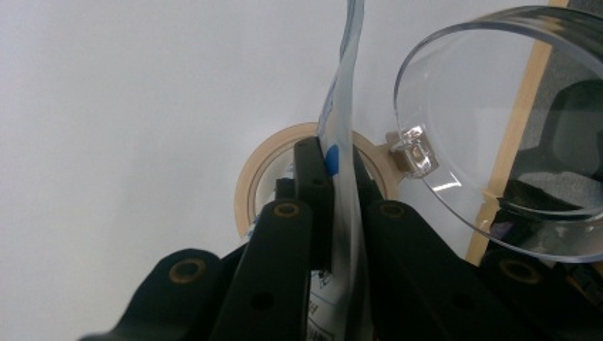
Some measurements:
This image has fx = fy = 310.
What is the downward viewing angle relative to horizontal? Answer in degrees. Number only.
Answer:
85
